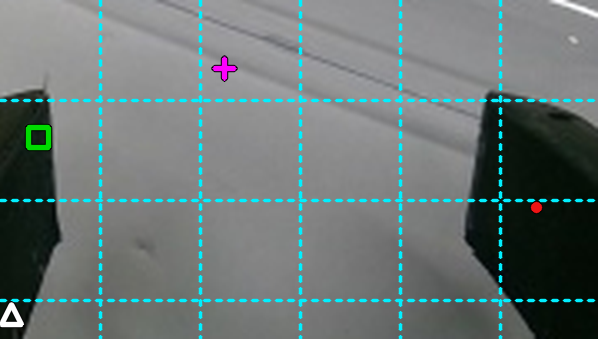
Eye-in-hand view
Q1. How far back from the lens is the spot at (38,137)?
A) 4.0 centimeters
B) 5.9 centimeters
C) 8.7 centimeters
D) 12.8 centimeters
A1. C)

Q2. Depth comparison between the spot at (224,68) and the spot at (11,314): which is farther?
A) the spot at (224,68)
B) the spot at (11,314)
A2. A)

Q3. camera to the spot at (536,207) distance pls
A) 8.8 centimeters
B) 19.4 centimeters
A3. A)

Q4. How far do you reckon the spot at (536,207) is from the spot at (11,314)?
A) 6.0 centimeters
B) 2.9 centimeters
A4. A)

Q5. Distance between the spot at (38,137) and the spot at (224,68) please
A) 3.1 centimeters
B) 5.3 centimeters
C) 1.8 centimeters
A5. B)

